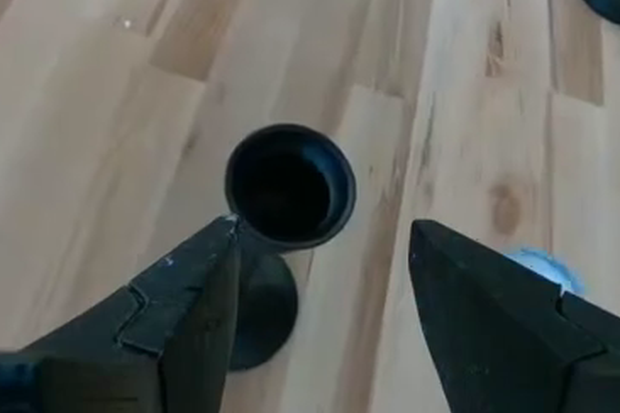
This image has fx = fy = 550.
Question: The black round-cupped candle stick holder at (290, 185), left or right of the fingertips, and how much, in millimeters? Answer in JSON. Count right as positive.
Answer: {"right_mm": -6}

